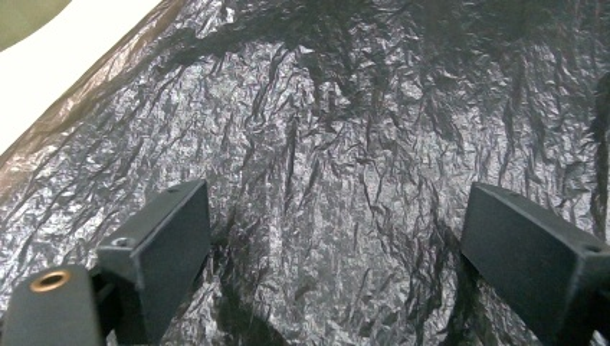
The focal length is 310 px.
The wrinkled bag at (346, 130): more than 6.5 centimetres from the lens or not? yes
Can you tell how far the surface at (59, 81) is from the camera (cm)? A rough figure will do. ~14 centimetres
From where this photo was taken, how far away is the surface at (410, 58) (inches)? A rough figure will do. ~6 inches
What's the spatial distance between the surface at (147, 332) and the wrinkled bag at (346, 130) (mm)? ~93 millimetres
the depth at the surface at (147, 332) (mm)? ~61 millimetres
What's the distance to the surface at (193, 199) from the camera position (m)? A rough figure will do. ~0.08 metres
